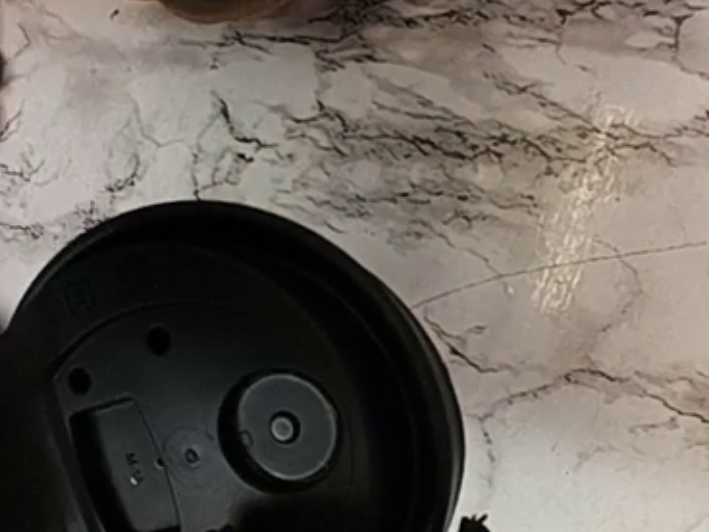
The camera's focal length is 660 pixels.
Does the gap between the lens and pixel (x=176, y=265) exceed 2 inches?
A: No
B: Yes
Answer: B
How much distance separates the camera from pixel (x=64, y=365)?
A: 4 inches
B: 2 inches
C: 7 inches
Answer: A
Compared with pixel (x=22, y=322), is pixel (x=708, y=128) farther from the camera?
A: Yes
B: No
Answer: A
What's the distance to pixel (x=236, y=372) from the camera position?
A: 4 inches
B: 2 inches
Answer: A
